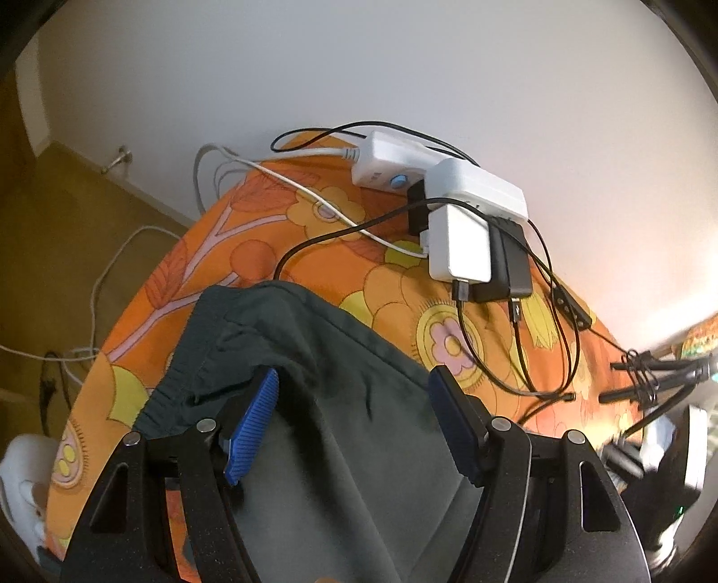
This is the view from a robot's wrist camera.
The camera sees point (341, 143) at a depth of 23.4 cm.
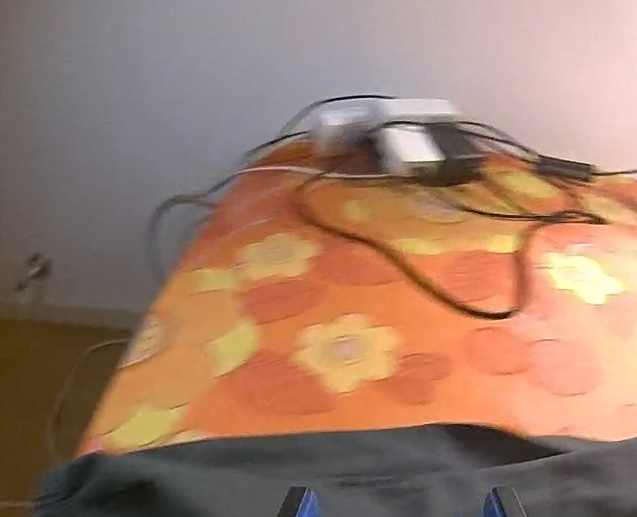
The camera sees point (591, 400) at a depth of 24.0 cm.
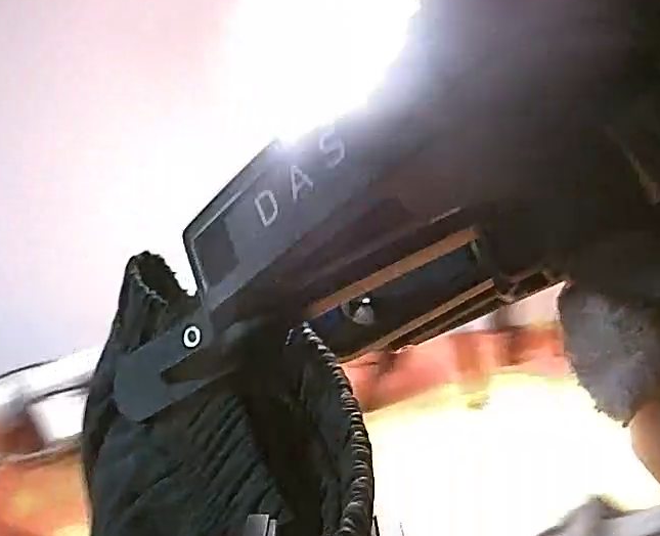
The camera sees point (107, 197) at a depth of 61.5 cm.
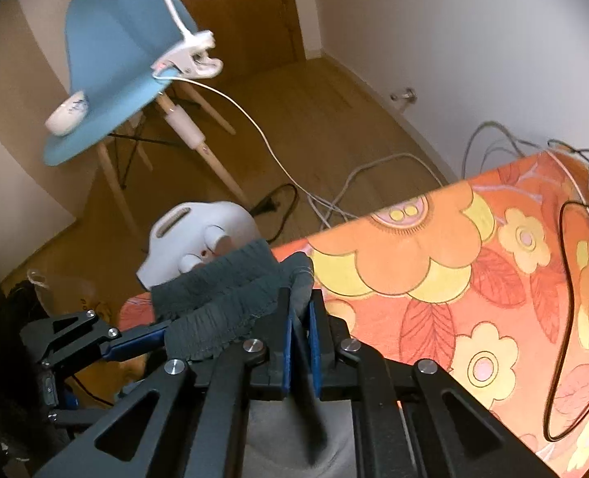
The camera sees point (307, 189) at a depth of 59.6 cm.
